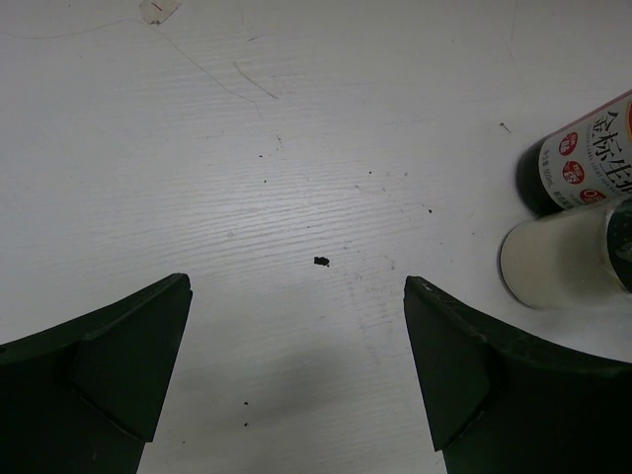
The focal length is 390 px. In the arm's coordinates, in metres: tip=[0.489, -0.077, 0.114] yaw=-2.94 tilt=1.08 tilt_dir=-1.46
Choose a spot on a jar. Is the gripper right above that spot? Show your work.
Jar: pixel (558, 259)
Going straight down, the gripper lands at: (276, 296)
Offset right in the picture: about 0.156 m
Offset up in the picture: about 0.019 m
Picture right, in the arm's axes = (cos(yaw), sin(yaw)) = (cos(-2.94), sin(-2.94)) = (-0.980, -0.200)
Picture up, in the arm's axes = (-sin(yaw), cos(yaw)) = (0.200, -0.980)
Move = offset right * picture right + offset up * picture up = 0.156 * (-0.980, -0.200) + 0.019 * (0.200, -0.980) = (-0.149, -0.050) m
Goal = tip + move = (0.489, -0.077) + (-0.149, -0.050) = (0.340, -0.127) m
Length of the move = sqrt((-0.149)^2 + (-0.050)^2) = 0.157 m
Lined up (within 0.02 m)? 0.157 >= 0.02, so no
